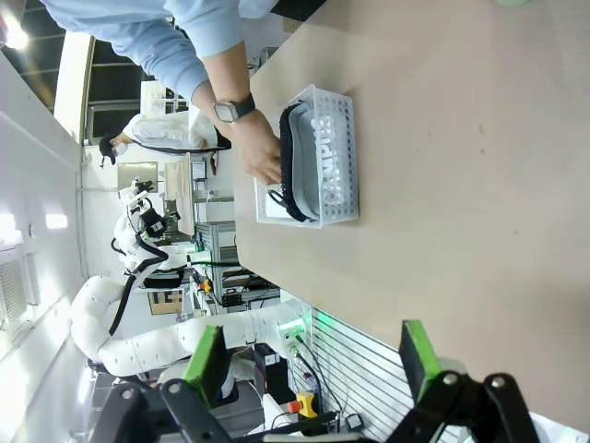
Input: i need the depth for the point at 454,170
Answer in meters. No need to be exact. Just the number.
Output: 0.3
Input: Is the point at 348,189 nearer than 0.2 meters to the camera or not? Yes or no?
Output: No
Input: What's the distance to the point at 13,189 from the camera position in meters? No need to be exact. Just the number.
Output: 2.4
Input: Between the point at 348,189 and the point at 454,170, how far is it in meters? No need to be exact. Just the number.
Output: 0.2
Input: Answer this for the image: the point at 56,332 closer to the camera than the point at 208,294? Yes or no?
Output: No
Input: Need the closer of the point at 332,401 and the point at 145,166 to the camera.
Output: point at 332,401
